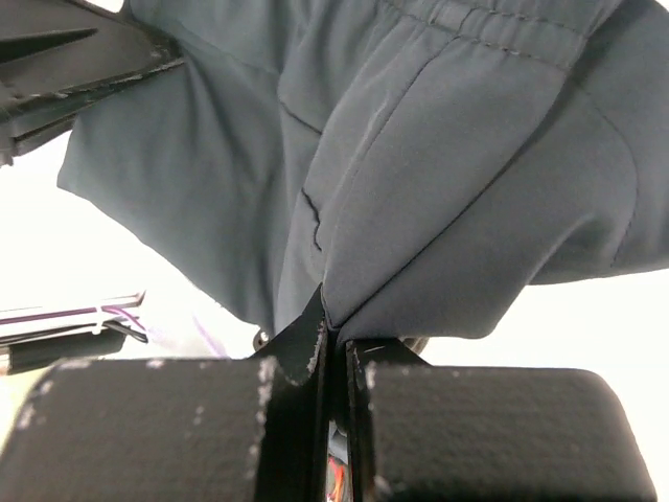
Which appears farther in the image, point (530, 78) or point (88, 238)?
point (88, 238)

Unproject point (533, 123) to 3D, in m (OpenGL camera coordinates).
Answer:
(0.055, 0.036, -0.109)

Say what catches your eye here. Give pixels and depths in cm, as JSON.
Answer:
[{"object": "cloth", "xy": [439, 157], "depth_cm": 11.0}]

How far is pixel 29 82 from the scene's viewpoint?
15.7 cm

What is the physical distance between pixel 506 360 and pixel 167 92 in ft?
0.801

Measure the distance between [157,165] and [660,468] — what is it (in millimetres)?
289

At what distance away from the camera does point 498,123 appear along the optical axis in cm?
10.9

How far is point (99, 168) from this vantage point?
19.0cm

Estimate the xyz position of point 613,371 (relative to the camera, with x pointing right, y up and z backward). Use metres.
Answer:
(0.153, -0.061, -0.215)

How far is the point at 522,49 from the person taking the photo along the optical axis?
0.106 meters

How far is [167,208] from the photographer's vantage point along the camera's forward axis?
7.99 inches

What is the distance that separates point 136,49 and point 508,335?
25.6 centimetres

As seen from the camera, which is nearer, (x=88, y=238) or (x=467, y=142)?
(x=467, y=142)

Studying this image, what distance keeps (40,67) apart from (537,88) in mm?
179

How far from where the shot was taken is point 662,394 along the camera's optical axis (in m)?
0.201

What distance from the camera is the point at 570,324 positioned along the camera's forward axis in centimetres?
23.0

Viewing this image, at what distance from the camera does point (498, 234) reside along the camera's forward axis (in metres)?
0.117

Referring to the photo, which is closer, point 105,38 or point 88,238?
point 105,38
